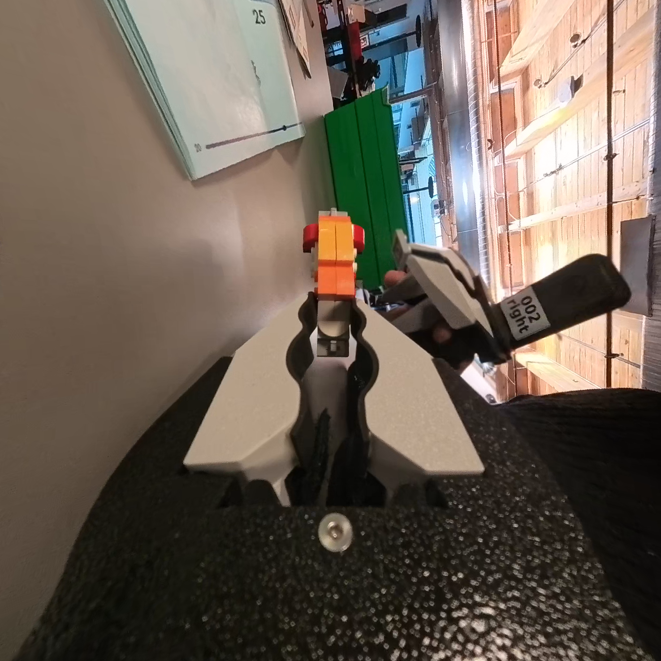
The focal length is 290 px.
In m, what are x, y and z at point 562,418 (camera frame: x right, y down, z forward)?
(0.247, 0.094, 0.309)

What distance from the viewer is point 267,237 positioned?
171mm

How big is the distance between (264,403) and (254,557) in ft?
0.119

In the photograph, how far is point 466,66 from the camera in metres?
4.708

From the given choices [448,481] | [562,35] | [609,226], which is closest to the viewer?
[448,481]

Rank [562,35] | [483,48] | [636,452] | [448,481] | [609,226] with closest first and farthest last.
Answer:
[448,481] → [636,452] → [609,226] → [562,35] → [483,48]

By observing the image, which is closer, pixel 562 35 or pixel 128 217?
pixel 128 217

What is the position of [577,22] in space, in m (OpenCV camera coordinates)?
(2.931, -3.640, 3.429)

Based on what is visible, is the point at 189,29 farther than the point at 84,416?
Yes

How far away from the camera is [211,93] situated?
0.125 m

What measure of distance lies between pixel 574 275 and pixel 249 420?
10.38 inches

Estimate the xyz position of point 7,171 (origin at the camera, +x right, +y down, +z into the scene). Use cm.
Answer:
(-6.0, -2.9, 5.4)

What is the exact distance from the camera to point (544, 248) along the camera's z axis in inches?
181.19

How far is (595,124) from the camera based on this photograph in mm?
3347

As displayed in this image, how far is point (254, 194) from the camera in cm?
16.2

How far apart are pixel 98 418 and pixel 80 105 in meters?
0.074

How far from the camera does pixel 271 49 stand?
190 millimetres

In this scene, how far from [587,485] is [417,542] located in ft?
0.975

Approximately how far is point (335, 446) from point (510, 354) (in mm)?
165

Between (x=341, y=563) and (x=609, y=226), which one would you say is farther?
(x=609, y=226)

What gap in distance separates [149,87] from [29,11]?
33 mm

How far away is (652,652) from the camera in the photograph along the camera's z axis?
151 mm

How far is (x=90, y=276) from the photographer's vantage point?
0.067 m
